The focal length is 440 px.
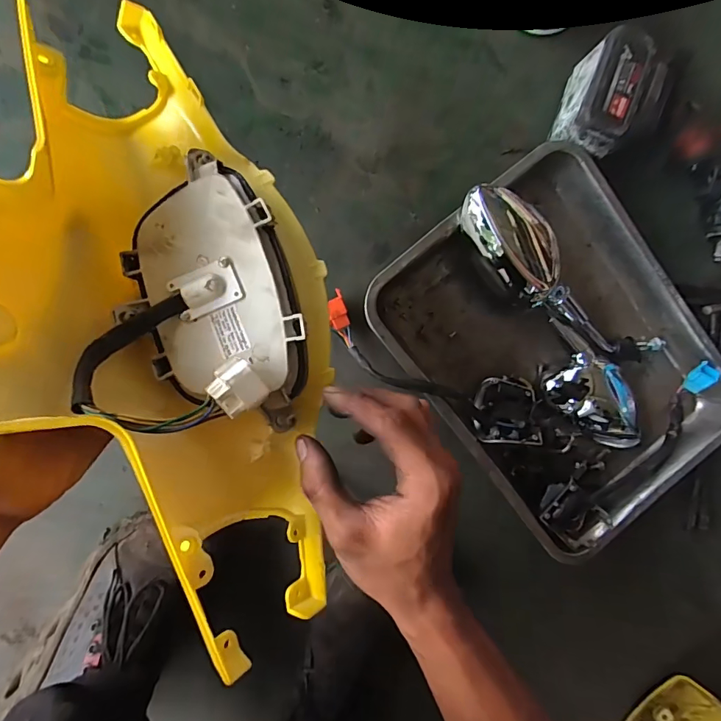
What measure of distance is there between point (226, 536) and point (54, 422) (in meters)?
0.400

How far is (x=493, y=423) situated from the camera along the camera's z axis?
473mm

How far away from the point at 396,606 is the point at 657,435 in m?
0.440

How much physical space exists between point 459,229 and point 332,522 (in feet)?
1.072

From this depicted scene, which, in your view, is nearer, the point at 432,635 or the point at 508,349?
the point at 432,635

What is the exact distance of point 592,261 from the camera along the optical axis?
1.678 ft

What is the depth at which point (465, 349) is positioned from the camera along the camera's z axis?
507 millimetres

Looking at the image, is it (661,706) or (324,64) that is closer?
(324,64)

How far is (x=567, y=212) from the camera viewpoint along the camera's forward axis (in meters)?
0.506

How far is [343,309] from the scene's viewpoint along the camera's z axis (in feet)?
1.512

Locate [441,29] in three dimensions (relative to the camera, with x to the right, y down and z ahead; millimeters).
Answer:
(89, -363, 481)

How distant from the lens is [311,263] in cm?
29.7

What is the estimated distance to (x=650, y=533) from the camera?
22.28 inches

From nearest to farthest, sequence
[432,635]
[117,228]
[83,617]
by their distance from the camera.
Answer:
1. [432,635]
2. [117,228]
3. [83,617]

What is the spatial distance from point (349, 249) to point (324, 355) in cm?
22.3

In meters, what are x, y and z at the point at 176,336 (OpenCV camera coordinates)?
(-0.115, -0.015, 0.273)

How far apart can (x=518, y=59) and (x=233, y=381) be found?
19.81 inches

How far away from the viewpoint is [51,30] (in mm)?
425

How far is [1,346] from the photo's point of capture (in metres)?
0.217

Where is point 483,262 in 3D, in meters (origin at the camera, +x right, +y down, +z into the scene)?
(0.139, -0.111, 0.495)

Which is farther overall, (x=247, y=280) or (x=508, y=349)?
(x=508, y=349)

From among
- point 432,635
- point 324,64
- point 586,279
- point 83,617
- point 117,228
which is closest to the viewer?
point 432,635

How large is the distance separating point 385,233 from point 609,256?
0.853 feet
